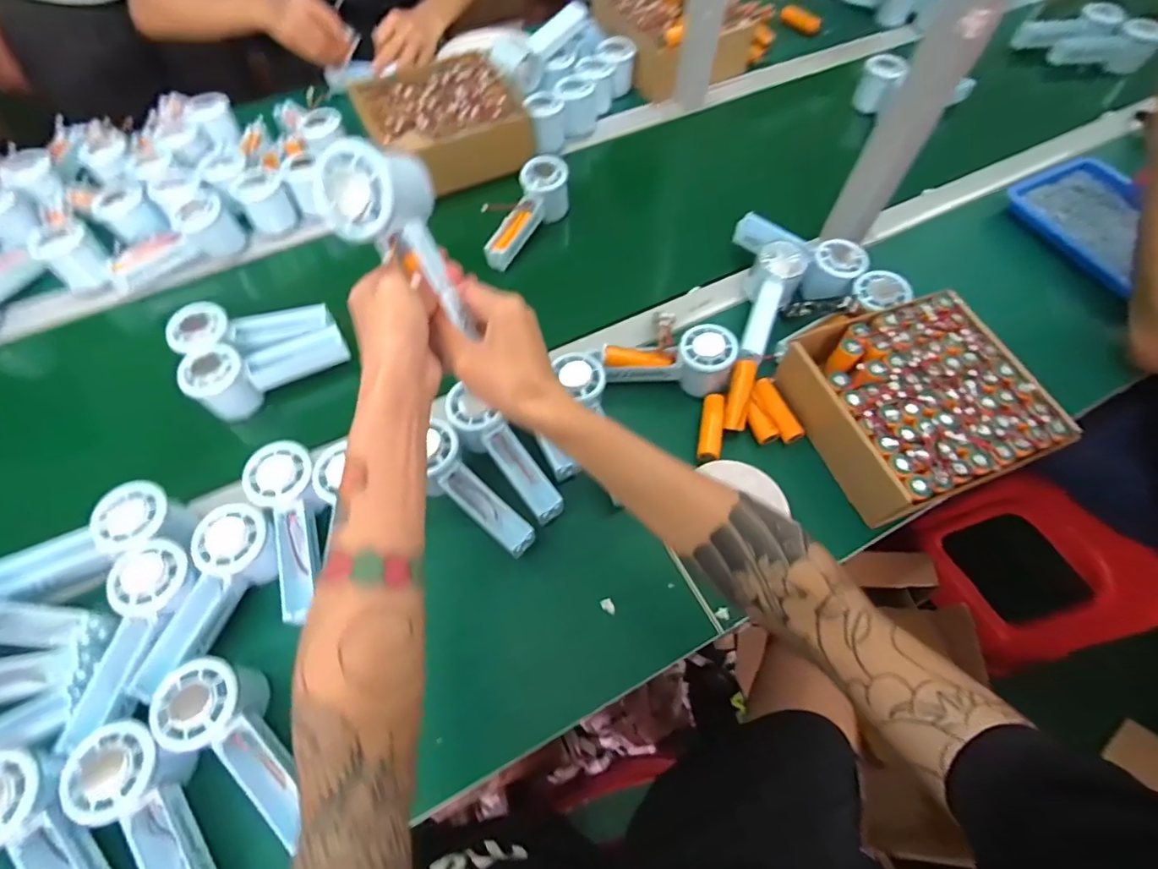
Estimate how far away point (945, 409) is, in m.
0.482
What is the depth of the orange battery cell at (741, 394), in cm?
53.7
